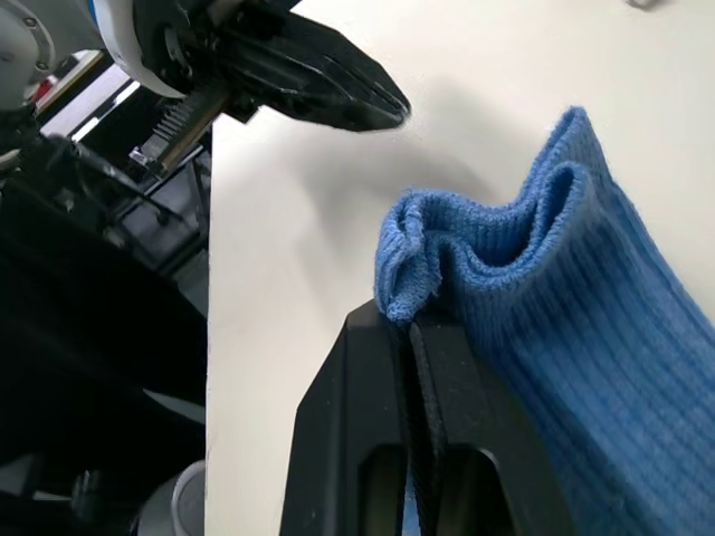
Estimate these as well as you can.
Give the range difference of pixel (235, 87) relative to pixel (438, 337). (Unit: m)
about 0.099 metres

How long would a straight line from pixel (235, 87) to pixel (358, 245) be, in m?
about 0.089 metres

For this photo, is pixel (358, 245) or pixel (164, 155) closer to the camera?
pixel (164, 155)

